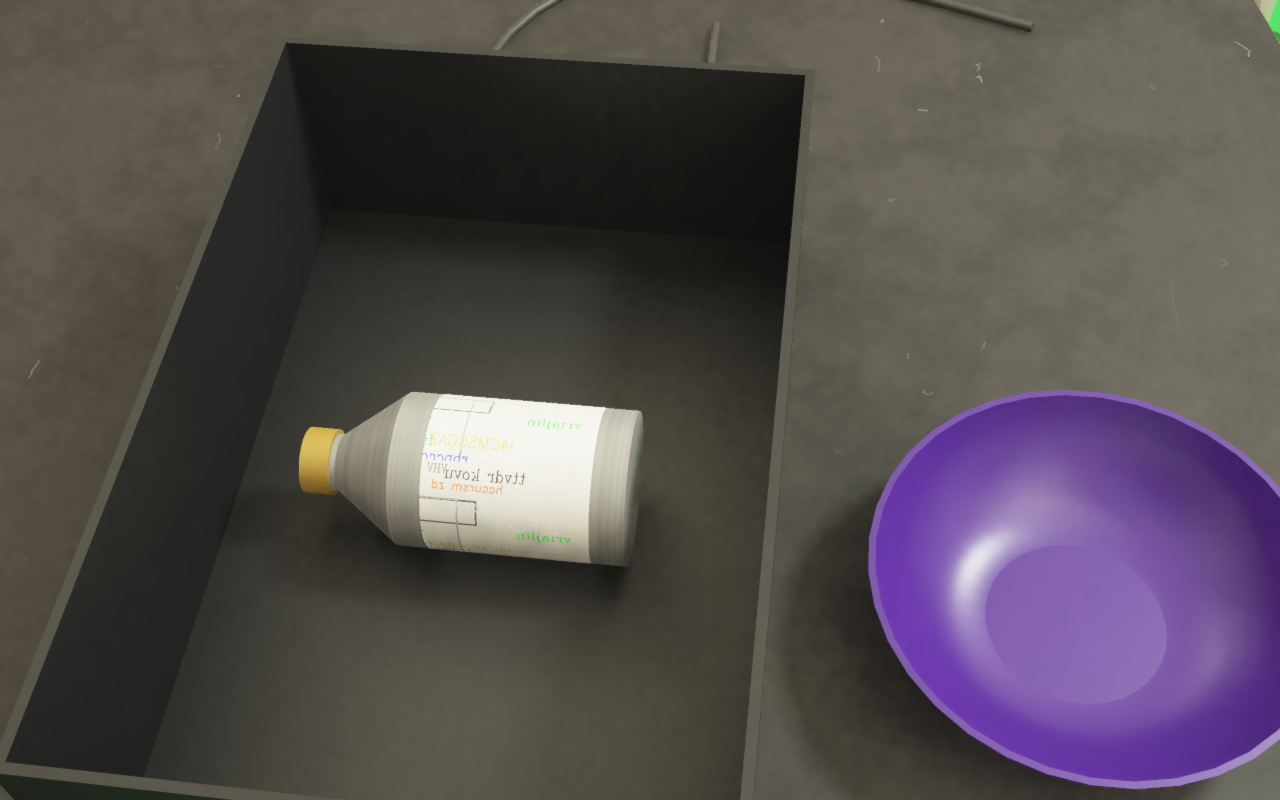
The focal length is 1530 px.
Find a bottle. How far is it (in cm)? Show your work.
Location: (489, 476)
Opposite edges: (463, 550), (476, 397)
Size in pixels = √((476 − 463)² + (550 − 397)²) = 154 px
Physical size ≈ 6.7 cm
Depth = focal length × physical size ÷ size in pixels = 1530 × 6.7 ÷ 154 = 66.6 cm
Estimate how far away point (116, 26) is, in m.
0.938
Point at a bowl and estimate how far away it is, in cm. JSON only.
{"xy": [1087, 587], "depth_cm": 68.4}
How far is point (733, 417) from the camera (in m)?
0.746
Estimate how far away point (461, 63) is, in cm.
73.9
